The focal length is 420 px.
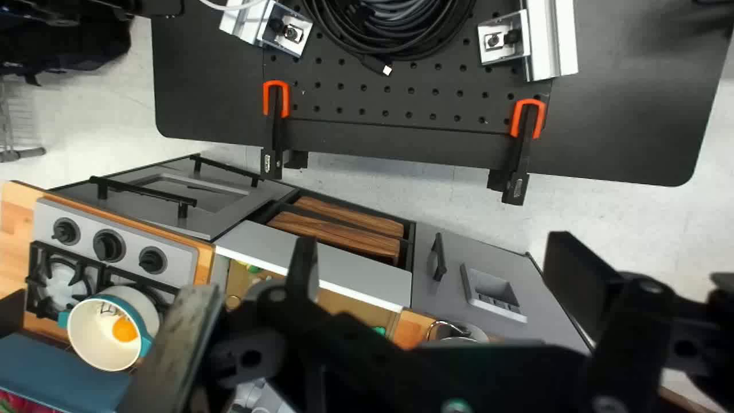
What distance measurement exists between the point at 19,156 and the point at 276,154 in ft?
4.44

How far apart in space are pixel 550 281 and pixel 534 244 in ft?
3.67

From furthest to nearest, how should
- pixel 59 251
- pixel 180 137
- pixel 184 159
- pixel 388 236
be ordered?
pixel 184 159, pixel 388 236, pixel 59 251, pixel 180 137

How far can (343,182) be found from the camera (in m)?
1.24

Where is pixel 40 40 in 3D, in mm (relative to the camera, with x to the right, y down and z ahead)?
(-900, -461, 1162)

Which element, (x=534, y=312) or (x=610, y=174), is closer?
(x=610, y=174)

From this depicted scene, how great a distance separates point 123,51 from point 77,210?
0.73 m

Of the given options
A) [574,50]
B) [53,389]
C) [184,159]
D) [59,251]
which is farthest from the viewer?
[184,159]

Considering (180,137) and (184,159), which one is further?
(184,159)

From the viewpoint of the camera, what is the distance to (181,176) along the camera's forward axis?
111.6cm

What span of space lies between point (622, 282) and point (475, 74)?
36.9 cm

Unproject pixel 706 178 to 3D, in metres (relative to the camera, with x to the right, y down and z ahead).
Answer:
(0.875, -0.075, 1.086)

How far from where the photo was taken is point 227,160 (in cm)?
129.0

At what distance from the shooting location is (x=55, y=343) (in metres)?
0.80

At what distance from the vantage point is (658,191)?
1112 mm

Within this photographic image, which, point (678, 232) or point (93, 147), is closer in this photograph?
point (678, 232)

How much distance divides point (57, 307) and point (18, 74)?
34.72 inches

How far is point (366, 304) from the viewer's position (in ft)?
2.51

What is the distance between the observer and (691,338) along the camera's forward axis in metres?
0.11

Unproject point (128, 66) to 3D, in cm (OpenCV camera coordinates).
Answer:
(-73.6, -43.4, 129.9)

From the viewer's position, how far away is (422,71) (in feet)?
1.52

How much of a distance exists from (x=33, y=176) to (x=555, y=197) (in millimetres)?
1693

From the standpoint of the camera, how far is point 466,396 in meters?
0.07
